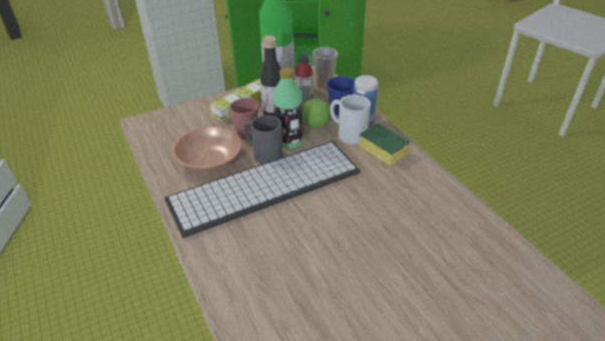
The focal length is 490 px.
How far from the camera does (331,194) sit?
1.117 m

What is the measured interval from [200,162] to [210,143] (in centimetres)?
7.1

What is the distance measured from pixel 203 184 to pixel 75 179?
4.696 feet

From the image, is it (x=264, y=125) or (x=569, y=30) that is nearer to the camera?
(x=264, y=125)

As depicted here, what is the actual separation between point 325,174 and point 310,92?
280 millimetres

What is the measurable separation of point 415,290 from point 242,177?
47.0 cm

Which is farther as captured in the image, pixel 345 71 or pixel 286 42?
pixel 345 71

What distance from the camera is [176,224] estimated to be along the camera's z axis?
103.6cm

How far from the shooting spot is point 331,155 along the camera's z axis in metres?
1.195

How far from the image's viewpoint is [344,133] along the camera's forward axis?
1.250m

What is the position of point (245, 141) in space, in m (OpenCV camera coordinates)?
(-0.146, -0.073, 1.272)

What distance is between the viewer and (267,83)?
1.248m

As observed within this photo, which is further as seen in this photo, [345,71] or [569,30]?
[345,71]

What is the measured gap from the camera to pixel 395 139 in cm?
120.4

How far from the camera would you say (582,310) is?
87.1 cm

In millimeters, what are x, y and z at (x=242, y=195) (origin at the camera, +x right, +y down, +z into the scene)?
(-133, 54, 1094)

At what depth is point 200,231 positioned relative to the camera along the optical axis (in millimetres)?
1030
